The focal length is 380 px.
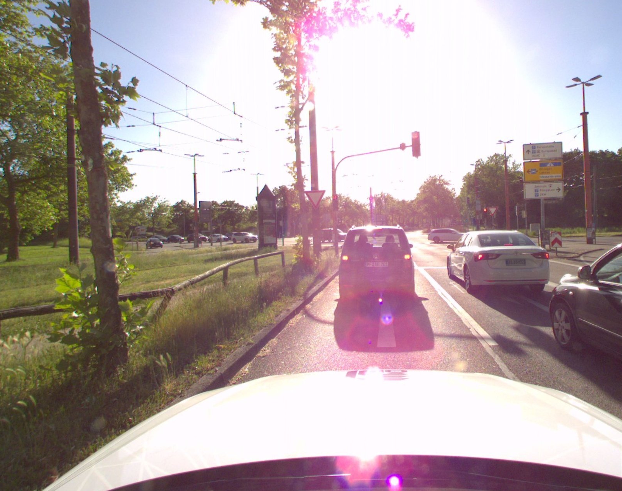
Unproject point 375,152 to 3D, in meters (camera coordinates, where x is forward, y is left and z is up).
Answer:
(17.25, -3.08, 4.32)

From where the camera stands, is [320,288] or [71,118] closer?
[71,118]

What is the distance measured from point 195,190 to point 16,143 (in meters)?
27.0

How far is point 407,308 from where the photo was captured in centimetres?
727

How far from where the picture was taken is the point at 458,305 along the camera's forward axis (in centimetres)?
708

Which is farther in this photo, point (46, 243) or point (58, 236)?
point (58, 236)

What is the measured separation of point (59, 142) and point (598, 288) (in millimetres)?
29960

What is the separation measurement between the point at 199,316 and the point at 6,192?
35.6 meters

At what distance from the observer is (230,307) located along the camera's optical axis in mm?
6889

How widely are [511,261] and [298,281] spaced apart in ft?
15.9

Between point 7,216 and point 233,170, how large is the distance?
24.0 meters

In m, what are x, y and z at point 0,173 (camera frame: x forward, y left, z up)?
(31.83, 22.55, 5.36)

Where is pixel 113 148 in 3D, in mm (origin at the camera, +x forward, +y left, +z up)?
(31591, 14866, 7464)

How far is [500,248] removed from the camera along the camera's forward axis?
759 centimetres

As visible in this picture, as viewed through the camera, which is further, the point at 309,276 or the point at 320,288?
the point at 309,276

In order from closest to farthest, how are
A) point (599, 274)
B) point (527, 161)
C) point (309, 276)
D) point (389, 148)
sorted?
point (599, 274) < point (309, 276) < point (389, 148) < point (527, 161)

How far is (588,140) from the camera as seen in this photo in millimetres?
25494

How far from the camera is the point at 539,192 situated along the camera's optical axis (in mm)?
20085

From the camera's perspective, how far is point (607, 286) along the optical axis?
3.47 m

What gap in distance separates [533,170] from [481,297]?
16.3m

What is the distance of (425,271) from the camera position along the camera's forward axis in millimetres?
13060

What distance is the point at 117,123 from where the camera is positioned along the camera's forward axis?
419 cm

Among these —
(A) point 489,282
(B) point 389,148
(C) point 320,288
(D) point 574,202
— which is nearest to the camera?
(A) point 489,282
